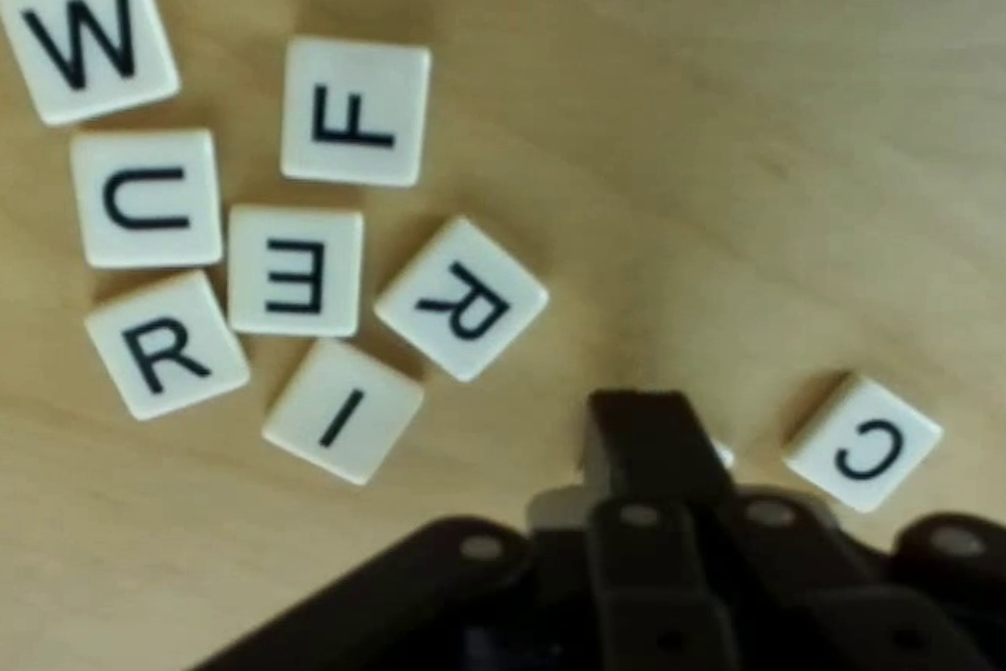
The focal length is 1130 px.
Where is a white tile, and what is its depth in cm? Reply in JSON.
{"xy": [81, 14], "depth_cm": 14.3}
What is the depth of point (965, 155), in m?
0.164
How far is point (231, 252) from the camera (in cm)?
15.7
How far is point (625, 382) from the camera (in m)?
0.175
